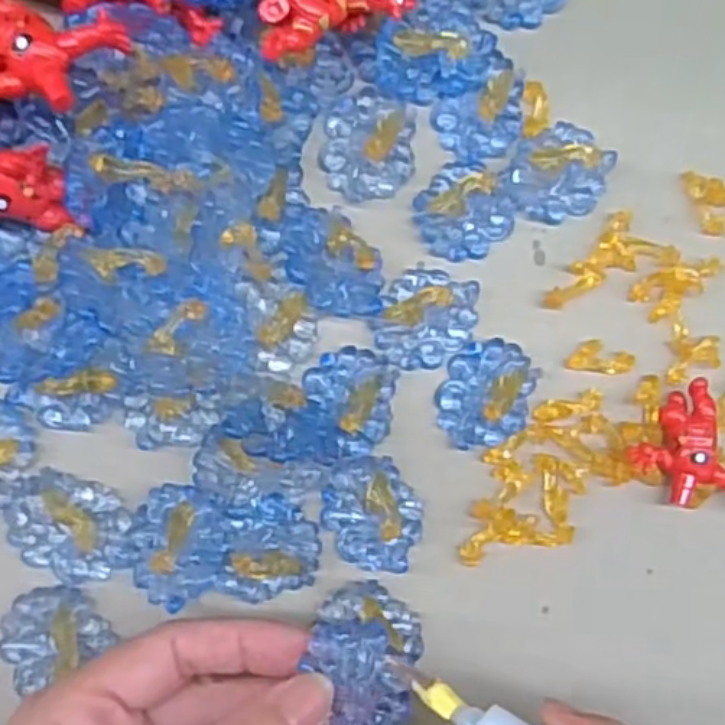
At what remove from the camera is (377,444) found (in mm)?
294

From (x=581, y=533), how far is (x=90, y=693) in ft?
0.53

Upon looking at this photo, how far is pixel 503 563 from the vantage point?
0.954 ft

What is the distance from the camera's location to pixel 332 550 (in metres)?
0.29

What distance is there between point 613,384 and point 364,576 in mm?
110

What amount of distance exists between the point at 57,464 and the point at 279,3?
15.4 cm

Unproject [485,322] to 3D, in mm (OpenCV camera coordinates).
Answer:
(43, -12, 305)

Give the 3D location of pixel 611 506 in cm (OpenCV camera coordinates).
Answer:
(8.7, 5.0, 29.7)

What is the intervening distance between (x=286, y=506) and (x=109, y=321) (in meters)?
0.08

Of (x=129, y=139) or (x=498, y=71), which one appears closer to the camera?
(x=129, y=139)

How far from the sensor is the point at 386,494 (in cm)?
28.2

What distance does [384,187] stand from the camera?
0.998 feet

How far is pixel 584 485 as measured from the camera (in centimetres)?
29.7

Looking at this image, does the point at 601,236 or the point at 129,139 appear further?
the point at 601,236

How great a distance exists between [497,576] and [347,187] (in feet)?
0.46

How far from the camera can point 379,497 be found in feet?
0.92

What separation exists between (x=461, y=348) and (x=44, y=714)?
16.8cm

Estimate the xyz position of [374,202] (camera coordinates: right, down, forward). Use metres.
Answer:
(0.005, -0.052, 0.307)

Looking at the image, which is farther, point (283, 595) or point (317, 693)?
point (283, 595)

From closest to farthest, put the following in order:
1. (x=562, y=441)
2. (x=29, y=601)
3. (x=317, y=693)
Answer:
(x=317, y=693)
(x=29, y=601)
(x=562, y=441)

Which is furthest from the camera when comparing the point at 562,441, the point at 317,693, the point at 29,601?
the point at 562,441

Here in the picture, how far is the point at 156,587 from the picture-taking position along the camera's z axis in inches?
10.70

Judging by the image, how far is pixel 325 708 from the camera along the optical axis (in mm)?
230
